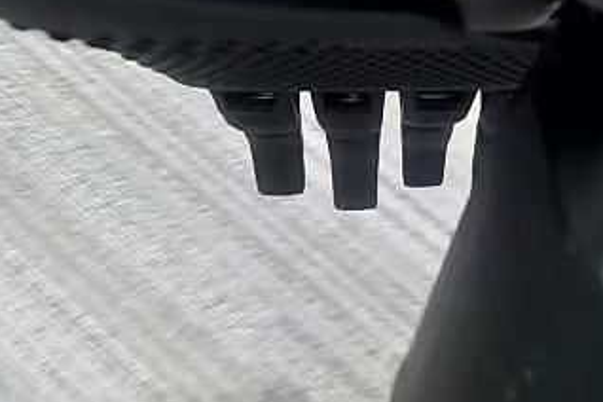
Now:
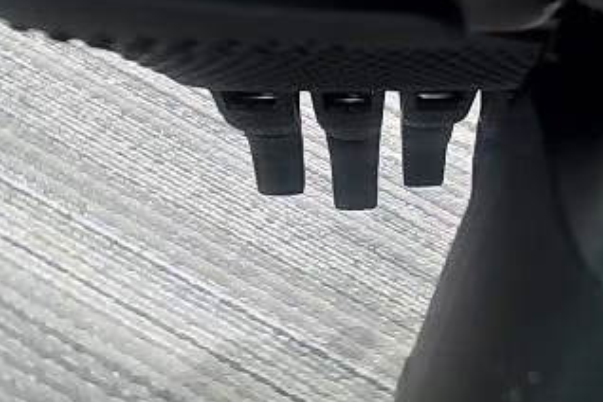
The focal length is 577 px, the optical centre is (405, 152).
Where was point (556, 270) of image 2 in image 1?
on the gripper
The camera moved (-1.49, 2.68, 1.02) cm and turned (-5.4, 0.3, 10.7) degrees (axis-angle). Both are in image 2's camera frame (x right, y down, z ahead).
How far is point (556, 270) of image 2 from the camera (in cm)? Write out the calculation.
Same point in image 1: it moves with the camera, so can't triangulate
Depth by eye ≈ 5.5 cm
